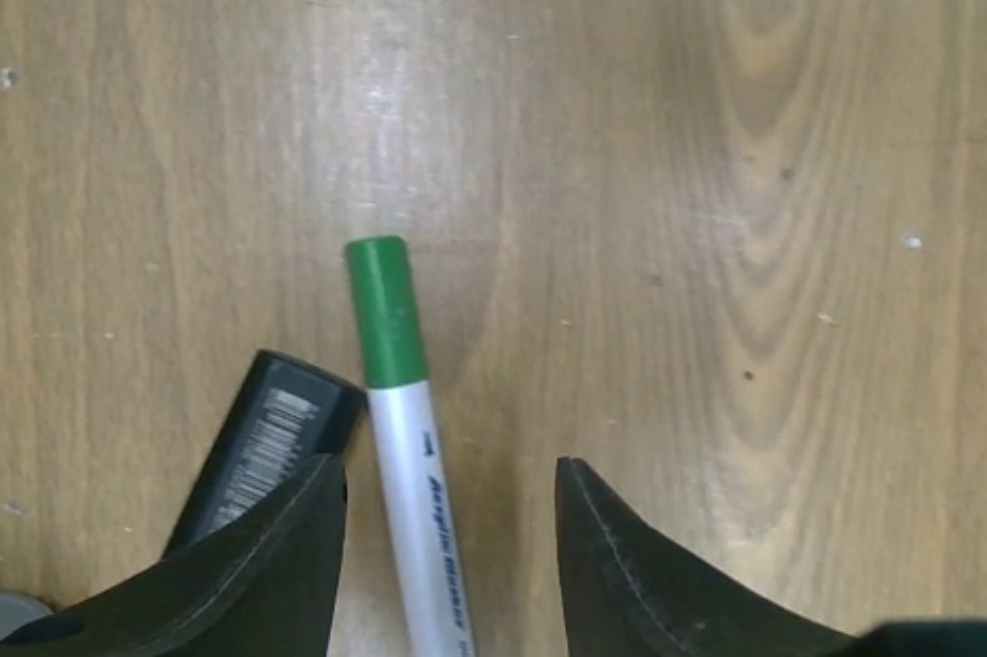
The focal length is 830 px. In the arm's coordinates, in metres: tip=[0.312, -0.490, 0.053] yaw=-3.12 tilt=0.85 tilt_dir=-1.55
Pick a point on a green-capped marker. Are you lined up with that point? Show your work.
Green-capped marker: at (378, 263)
Going straight down, the gripper lands at: (454, 454)
Error right in the image: about -0.014 m
Error up in the image: about 0.040 m
Image right, in the arm's axes = (cos(yaw), sin(yaw)) = (cos(-3.12), sin(-3.12)) = (-1.000, -0.022)
Image up, in the arm's axes = (-sin(yaw), cos(yaw)) = (0.022, -1.000)
Move = error right * image right + error up * image up = -0.014 * (-1.000, -0.022) + 0.040 * (0.022, -1.000) = (0.015, -0.040) m
Target = tip + move = (0.312, -0.490) + (0.015, -0.040) = (0.327, -0.530) m
Distance to move = sqrt(0.015^2 + (-0.040)^2) = 0.043 m
Lined up (within 0.02 m)? 0.043 >= 0.02, so no
